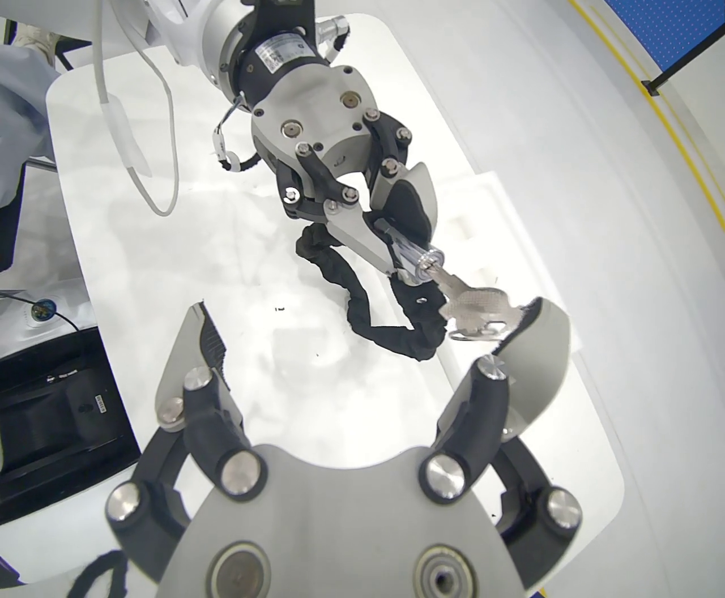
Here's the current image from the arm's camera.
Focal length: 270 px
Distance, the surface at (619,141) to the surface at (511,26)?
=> 99.8 cm
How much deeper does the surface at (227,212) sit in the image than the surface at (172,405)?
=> 29.6 cm
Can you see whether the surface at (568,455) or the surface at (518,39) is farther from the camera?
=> the surface at (518,39)
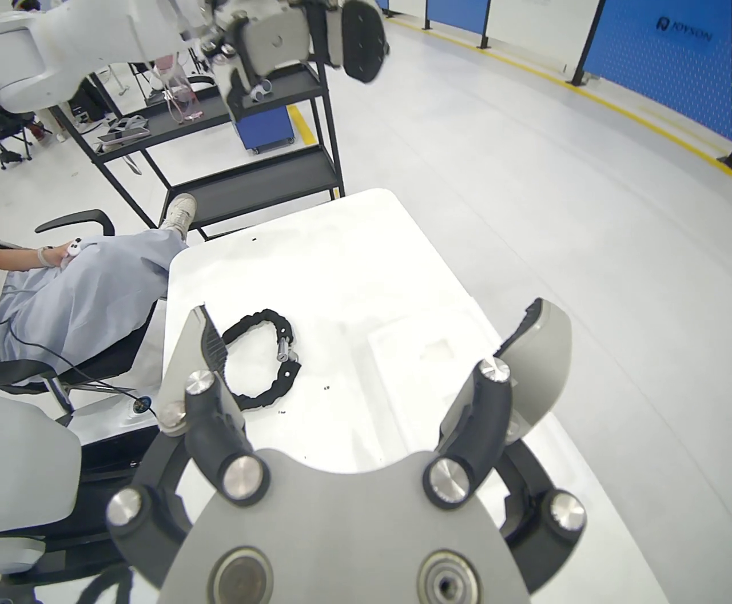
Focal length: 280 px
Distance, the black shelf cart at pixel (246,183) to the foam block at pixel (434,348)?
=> 112.3 cm
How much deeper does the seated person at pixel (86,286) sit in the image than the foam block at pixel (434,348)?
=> 14.2 cm
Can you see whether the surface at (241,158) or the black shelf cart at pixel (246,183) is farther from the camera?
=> the surface at (241,158)
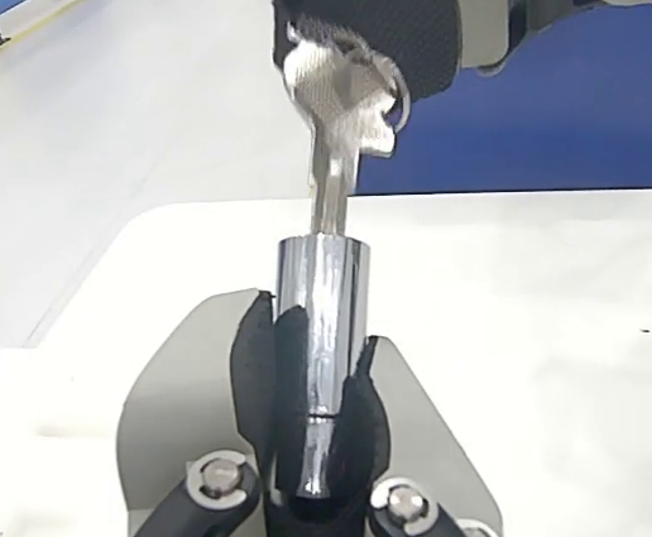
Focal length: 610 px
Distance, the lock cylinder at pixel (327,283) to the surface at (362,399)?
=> 2.3 cm
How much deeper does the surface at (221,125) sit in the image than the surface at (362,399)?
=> 238.5 cm
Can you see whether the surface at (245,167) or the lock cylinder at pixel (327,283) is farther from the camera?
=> the surface at (245,167)
